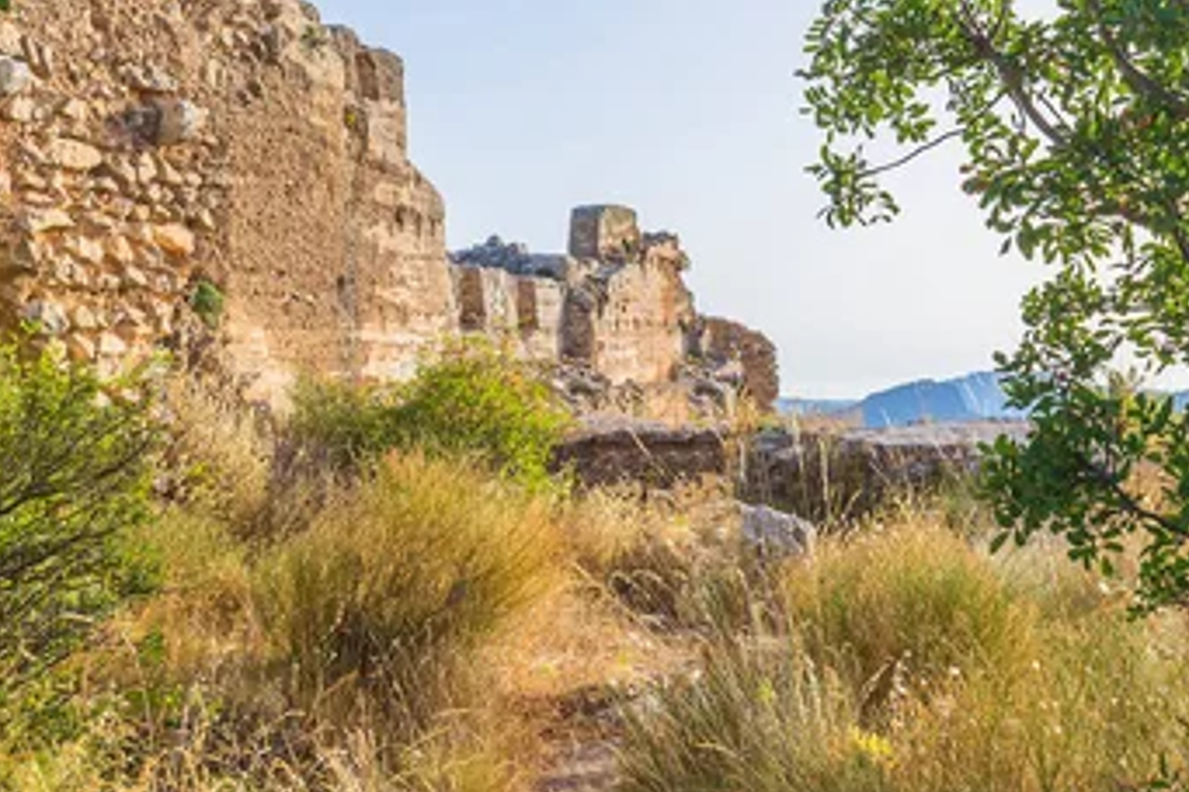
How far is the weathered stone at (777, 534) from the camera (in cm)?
595.7
